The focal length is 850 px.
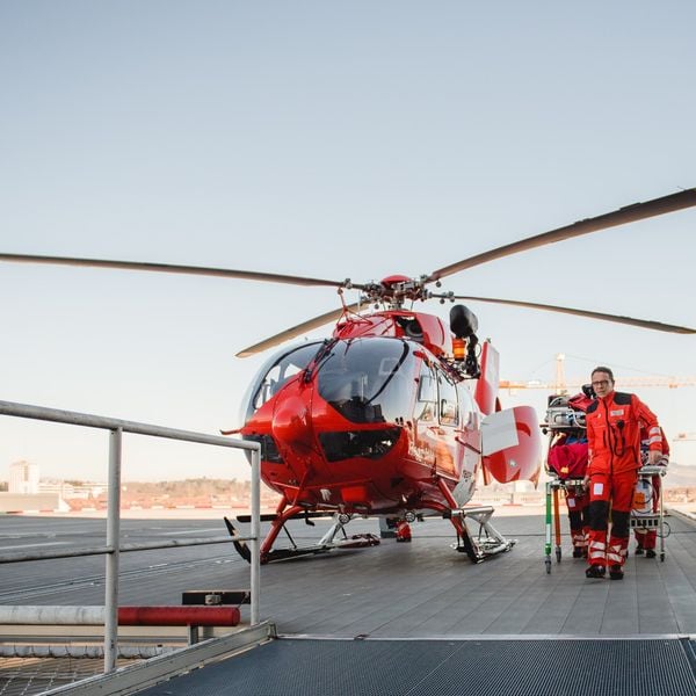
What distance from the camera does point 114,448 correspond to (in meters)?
3.82

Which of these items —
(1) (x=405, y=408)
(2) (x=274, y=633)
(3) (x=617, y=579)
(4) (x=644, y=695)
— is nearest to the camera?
(4) (x=644, y=695)

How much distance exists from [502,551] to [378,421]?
320 centimetres

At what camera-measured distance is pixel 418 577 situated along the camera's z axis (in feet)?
28.1

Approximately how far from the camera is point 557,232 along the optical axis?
7801mm

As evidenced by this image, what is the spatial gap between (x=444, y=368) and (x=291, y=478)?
92.8 inches

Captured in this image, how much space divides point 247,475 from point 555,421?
5.18 meters

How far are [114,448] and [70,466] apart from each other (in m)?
0.33

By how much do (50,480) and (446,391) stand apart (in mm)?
7018

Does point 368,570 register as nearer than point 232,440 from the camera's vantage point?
No

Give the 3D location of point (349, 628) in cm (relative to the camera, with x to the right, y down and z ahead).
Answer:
(1, 183, 551)

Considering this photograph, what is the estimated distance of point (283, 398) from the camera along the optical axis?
30.0 ft

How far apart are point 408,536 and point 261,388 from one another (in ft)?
16.8

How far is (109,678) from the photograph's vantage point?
12.0 feet

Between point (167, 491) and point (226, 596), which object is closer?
point (167, 491)

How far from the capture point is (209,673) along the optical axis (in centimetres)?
422

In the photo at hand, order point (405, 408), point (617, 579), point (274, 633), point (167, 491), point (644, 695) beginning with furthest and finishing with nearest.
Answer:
point (405, 408), point (617, 579), point (274, 633), point (167, 491), point (644, 695)

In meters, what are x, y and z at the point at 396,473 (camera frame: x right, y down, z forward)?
(0.52, 1.35, 9.10)

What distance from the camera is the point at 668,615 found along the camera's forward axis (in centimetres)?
556

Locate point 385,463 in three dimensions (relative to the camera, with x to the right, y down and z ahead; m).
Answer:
(0.40, 1.22, 8.94)

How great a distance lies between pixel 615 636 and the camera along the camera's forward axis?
4.82 metres

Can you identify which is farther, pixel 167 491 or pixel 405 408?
pixel 405 408

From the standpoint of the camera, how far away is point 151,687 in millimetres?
3926
